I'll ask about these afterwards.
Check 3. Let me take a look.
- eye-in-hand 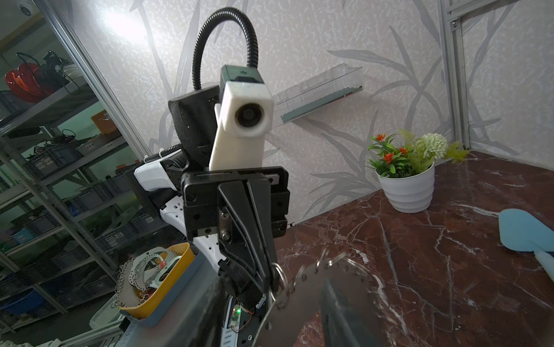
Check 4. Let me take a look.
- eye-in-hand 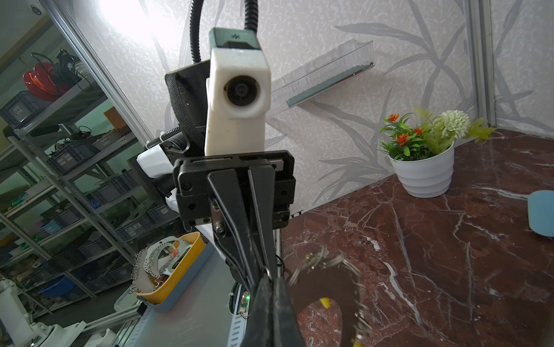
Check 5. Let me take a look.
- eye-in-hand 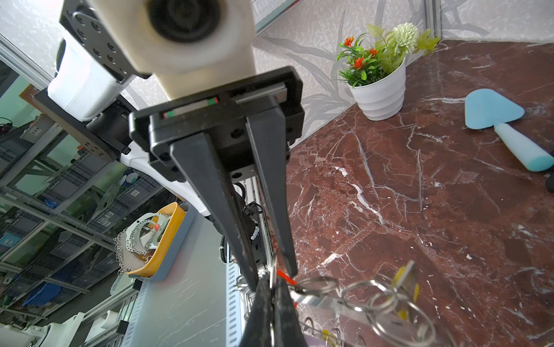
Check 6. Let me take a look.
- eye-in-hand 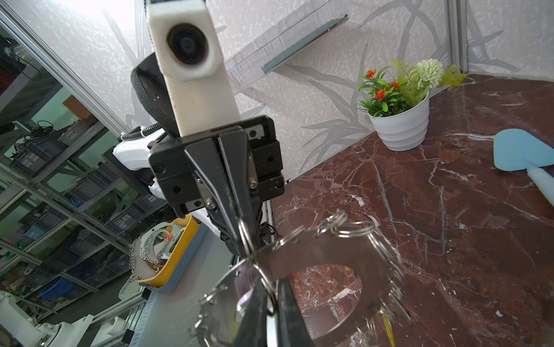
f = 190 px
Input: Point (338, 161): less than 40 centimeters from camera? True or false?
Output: false
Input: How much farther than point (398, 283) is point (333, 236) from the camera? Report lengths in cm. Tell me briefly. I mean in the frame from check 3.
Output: The gap is 18.0 centimeters.
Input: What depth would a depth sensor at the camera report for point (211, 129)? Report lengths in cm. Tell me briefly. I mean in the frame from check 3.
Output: It's 22.3 centimeters away.
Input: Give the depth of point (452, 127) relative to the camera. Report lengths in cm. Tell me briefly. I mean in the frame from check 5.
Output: It's 40.3 centimeters away.
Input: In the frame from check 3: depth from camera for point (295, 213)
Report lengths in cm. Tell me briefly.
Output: It's roughly 79.1 centimeters from the lens.
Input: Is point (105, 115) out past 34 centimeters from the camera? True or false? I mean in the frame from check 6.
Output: true
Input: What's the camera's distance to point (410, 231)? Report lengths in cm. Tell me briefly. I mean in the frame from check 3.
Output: Estimated at 47.8 centimeters.
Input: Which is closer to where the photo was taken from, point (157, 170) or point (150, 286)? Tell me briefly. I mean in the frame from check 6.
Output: Point (157, 170) is closest.
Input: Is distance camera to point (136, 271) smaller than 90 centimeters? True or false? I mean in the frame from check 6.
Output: true
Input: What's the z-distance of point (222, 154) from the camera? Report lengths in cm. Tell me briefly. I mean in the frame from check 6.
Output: Somewhere near 13.9 centimeters.
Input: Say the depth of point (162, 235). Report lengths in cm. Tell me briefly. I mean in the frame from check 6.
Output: It's about 77.7 centimeters away.
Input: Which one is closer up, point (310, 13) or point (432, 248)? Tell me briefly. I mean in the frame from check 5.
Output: Point (432, 248) is in front.
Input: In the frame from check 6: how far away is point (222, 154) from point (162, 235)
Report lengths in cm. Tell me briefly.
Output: Around 78.5 centimeters, point to point.
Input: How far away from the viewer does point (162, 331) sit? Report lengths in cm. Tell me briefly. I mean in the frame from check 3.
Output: Around 54.7 centimeters.
